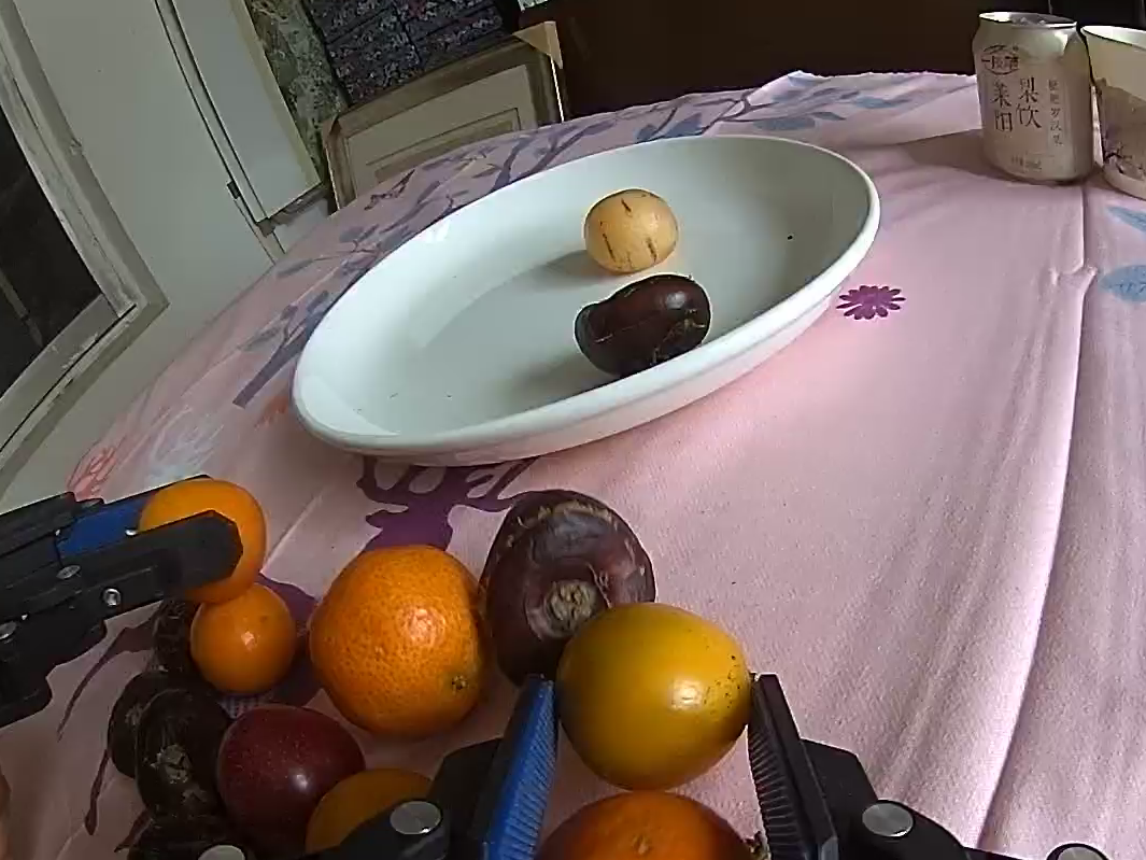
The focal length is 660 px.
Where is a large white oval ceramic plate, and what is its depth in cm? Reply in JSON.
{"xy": [449, 354], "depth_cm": 27.4}
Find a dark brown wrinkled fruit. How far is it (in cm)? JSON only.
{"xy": [563, 558], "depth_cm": 13.6}
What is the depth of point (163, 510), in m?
0.151
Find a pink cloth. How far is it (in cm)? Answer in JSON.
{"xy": [1113, 519], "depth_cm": 13.8}
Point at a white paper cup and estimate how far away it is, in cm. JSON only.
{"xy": [1143, 111], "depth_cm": 19.8}
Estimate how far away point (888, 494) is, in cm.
16.8
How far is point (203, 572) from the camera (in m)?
0.144
